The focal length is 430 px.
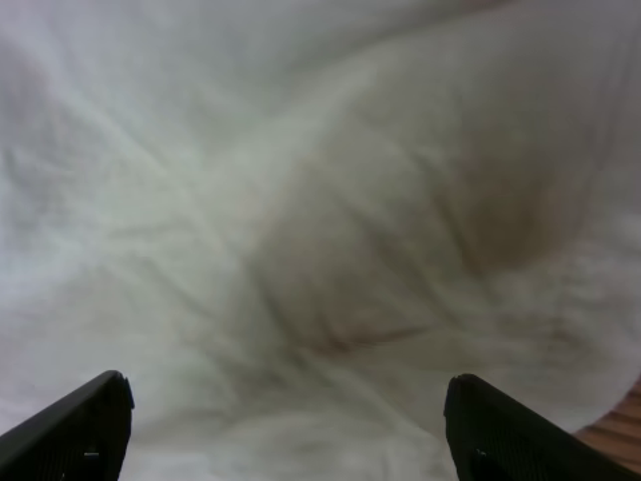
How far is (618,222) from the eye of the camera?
144 millimetres

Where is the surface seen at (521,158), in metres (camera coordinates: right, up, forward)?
(0.064, 0.026, 0.144)

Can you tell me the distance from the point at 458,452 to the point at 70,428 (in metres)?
0.07

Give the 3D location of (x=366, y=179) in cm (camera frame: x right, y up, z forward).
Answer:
(1.6, 2.2, 15.9)

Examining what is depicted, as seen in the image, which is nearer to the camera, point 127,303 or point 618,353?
point 618,353

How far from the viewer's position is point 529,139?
0.466ft

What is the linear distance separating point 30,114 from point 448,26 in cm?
16.9

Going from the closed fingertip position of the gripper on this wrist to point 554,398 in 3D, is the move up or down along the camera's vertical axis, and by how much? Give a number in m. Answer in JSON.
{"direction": "down", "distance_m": 0.024}

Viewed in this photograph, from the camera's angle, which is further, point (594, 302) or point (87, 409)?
point (594, 302)

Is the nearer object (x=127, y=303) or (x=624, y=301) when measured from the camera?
(x=624, y=301)

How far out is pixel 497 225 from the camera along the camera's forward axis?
15.2cm

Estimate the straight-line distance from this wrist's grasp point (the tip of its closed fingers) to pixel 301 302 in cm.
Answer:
7.9

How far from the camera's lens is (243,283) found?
0.571 feet

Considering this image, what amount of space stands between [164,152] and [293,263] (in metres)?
0.07

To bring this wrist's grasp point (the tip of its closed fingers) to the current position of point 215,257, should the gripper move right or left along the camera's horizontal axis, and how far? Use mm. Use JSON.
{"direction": "left", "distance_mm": 35}

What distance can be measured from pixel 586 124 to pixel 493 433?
10.5cm

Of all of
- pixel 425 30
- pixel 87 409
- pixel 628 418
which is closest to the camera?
pixel 87 409

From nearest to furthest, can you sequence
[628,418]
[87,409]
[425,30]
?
[87,409], [425,30], [628,418]

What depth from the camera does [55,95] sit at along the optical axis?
170 mm

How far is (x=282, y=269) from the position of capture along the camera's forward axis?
6.75 inches

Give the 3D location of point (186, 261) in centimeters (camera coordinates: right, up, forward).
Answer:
(-5.5, -0.9, 17.5)

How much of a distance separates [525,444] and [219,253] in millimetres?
130

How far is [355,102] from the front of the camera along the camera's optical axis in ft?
0.50

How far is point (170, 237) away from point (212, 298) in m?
0.03

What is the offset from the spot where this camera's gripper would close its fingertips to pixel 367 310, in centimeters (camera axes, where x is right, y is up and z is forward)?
(2.5, 0.8, 7.4)

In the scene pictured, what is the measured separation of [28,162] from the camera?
181 mm

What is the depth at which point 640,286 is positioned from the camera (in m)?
0.15
